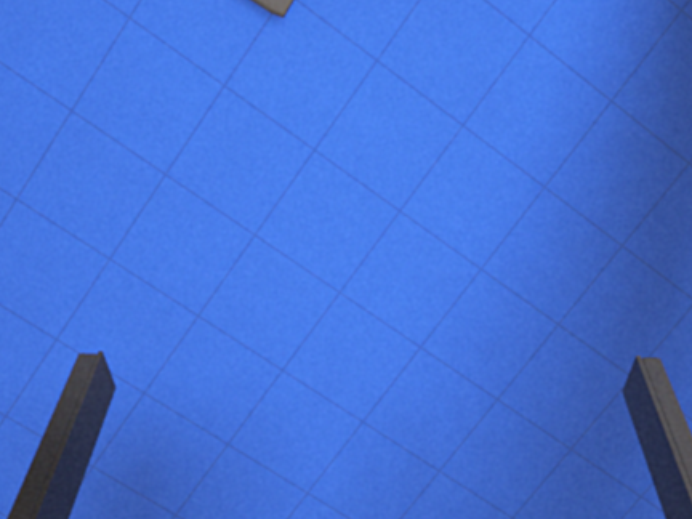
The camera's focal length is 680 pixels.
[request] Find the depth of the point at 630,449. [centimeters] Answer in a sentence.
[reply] It's 37cm away.
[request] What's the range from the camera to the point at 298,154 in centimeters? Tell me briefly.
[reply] Looks like 33cm.
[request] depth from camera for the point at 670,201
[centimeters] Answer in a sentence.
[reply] That's 34cm.
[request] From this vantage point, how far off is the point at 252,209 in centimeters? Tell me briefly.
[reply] Approximately 34cm.
